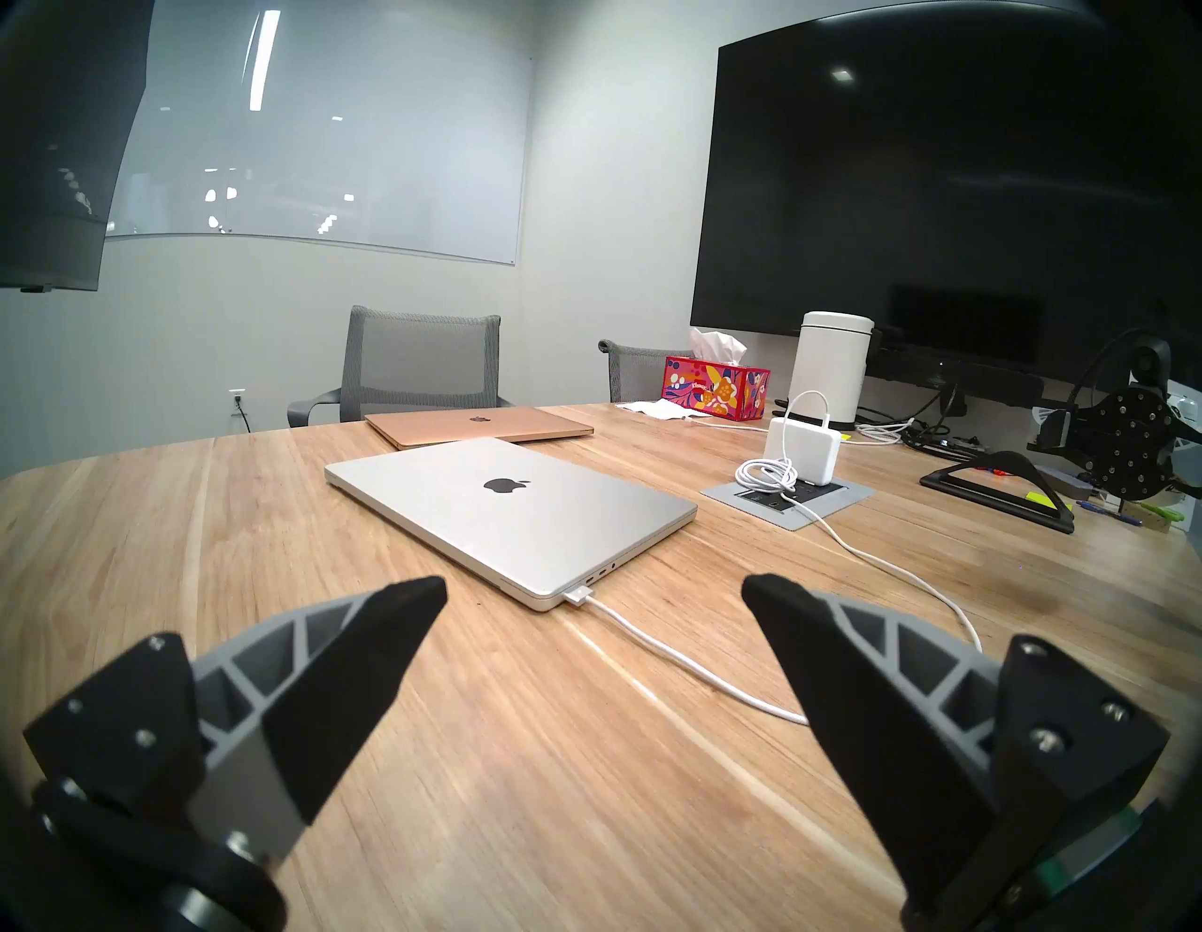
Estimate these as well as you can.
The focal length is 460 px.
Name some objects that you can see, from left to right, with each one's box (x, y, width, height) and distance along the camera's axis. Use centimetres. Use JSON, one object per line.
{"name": "whiteboard", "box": [108, 0, 424, 264], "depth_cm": 198.1}
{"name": "gray mesh chair", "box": [287, 306, 221, 121], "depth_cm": 131.6}
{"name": "silver laptop", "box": [325, 438, 371, 173], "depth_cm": 36.4}
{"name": "gold laptop", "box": [366, 407, 227, 43], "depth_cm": 61.8}
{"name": "gray mesh chair", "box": [598, 340, 96, 63], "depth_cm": 118.9}
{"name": "colorful tissue box", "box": [662, 356, 108, 64], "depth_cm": 100.0}
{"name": "white charging cable", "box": [735, 390, 248, 261], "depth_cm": 57.1}
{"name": "white power adapter", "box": [764, 417, 78, 69], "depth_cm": 58.5}
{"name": "white charging cable", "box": [842, 418, 72, 27], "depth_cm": 100.3}

